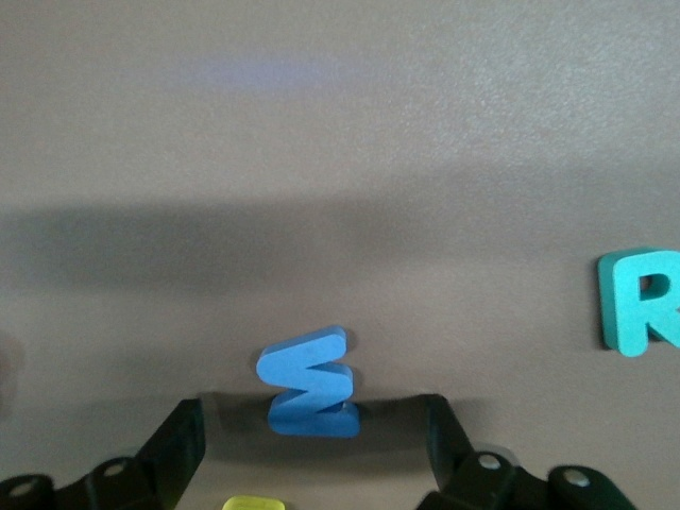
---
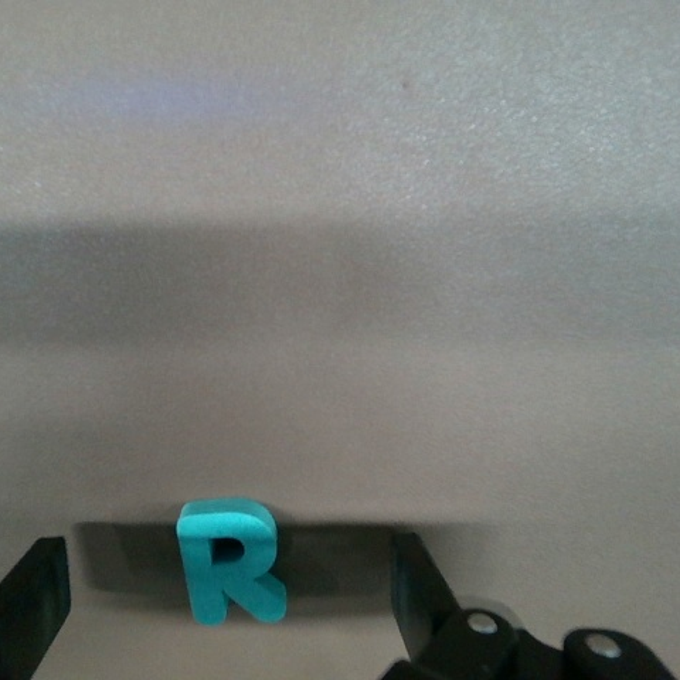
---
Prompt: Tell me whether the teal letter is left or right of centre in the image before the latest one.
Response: Right

